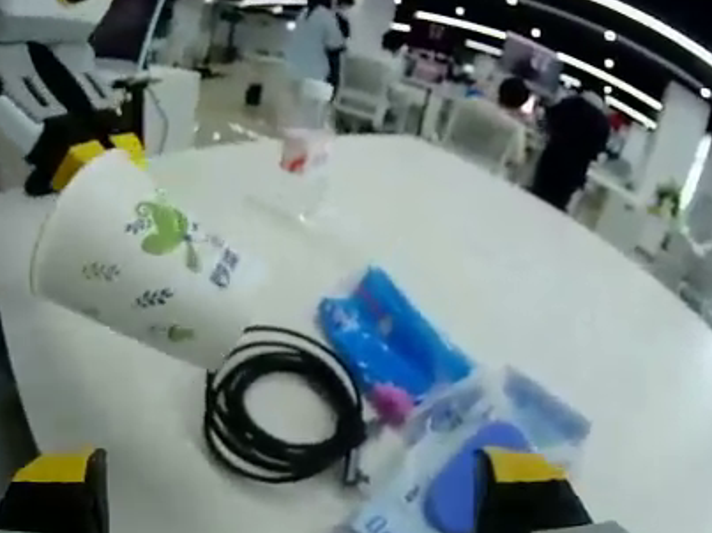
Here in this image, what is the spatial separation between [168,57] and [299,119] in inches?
204.79

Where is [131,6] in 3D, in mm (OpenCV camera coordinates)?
(-390, -515, 489)

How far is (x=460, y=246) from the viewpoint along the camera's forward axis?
53.9cm

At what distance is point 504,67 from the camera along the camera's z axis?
2791 mm

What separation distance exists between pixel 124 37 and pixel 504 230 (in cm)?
79.9

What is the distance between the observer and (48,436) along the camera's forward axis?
0.155 m

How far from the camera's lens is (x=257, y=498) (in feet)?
0.585

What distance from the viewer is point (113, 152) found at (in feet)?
0.379

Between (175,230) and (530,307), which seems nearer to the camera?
(175,230)

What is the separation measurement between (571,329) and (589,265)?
32.3cm

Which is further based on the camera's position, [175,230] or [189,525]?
[189,525]

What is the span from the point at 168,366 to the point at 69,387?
0.076m

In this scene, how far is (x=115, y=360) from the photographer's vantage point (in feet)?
0.734

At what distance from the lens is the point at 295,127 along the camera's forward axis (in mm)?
415

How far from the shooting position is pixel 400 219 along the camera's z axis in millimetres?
564

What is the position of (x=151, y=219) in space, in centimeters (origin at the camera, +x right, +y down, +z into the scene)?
(-6.9, -1.7, 11.3)

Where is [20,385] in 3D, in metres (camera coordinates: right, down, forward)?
(-0.230, 0.082, 0.172)

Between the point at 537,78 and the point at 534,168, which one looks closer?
the point at 534,168

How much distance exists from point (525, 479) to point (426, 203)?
2.002 feet

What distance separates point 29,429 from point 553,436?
0.390 m

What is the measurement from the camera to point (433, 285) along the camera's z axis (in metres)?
0.428

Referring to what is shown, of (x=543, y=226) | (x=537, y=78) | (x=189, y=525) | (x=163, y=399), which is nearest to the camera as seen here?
(x=189, y=525)

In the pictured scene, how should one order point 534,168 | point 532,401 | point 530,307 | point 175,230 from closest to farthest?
1. point 175,230
2. point 532,401
3. point 530,307
4. point 534,168
